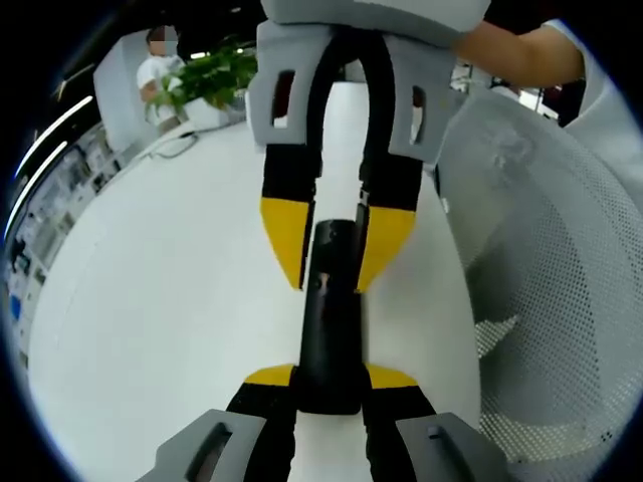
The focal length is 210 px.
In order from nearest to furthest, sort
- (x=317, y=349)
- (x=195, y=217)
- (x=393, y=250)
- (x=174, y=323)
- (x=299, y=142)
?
(x=299, y=142) < (x=393, y=250) < (x=317, y=349) < (x=174, y=323) < (x=195, y=217)

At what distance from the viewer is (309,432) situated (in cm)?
10.3

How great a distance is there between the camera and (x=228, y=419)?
0.051 metres

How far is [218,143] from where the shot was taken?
1.337 feet

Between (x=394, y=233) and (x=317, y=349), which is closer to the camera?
(x=394, y=233)

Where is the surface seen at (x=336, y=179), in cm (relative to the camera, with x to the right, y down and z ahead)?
(0.5, -10.0, 26.0)

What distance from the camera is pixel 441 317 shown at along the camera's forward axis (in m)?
0.142

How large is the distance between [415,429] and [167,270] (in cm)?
25.5

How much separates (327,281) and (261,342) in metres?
0.066

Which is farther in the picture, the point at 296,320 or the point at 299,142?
the point at 296,320

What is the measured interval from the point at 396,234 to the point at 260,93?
0.082 metres

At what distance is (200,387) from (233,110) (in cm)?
67.2

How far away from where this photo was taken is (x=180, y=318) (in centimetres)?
15.2

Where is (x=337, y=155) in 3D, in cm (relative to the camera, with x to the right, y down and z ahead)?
(0.8, -15.8, 30.3)

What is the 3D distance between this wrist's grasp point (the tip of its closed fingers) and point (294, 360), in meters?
0.032

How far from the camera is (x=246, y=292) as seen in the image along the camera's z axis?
0.546 feet

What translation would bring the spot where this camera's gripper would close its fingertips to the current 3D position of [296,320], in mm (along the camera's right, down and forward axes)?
(-23, -4, 26)

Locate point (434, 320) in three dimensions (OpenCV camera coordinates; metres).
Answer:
(0.076, 0.047, 0.141)

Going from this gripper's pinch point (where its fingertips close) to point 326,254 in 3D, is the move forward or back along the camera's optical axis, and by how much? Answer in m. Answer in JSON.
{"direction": "forward", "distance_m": 0.041}

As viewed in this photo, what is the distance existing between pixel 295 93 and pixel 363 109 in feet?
1.789

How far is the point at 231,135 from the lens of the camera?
1.406 ft

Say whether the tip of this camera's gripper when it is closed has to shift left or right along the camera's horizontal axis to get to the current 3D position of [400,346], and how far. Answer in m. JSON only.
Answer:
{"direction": "right", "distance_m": 0.050}

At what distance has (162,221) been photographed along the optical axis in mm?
243

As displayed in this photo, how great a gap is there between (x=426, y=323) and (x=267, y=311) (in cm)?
12.0

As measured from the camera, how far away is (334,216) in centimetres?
21.6

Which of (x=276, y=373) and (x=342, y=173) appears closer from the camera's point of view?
(x=276, y=373)

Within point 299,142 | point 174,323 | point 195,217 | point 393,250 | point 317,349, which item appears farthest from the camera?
point 195,217
